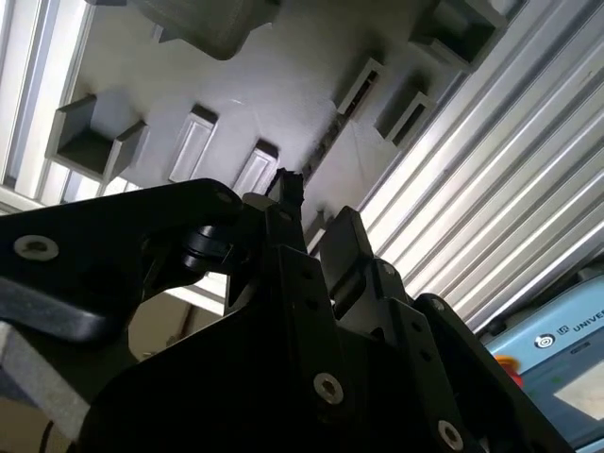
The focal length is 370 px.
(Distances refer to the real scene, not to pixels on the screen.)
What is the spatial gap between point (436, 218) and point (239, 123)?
17.0 cm

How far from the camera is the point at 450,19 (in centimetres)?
21.8

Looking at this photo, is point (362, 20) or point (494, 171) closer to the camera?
point (362, 20)

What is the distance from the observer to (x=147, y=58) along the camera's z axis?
22.8 cm

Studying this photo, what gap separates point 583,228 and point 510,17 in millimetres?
184

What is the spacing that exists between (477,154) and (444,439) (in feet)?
0.819

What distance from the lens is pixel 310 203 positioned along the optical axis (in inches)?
11.04

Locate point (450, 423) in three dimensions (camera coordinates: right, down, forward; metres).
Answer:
(0.027, 0.036, 0.068)

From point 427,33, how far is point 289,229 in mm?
183

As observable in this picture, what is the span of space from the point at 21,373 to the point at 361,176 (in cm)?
23.6

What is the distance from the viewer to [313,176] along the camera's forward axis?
26.9 cm

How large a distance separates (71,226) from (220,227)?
0.036 metres

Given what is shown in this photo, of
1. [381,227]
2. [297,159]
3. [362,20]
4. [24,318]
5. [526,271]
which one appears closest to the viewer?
[24,318]

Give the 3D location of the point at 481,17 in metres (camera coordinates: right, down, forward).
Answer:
(0.095, -0.110, 0.195)

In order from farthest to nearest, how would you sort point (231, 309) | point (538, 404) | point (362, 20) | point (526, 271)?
point (538, 404), point (526, 271), point (362, 20), point (231, 309)

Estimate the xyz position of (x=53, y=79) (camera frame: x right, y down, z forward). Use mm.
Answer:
(-161, -95, 240)

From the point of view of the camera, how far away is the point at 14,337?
60 mm

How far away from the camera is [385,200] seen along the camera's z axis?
0.290 m

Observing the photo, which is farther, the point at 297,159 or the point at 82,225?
the point at 297,159

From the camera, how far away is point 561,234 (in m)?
0.308

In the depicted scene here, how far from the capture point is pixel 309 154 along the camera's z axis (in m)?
0.262

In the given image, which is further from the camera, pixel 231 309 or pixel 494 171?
pixel 494 171

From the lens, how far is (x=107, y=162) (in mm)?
226
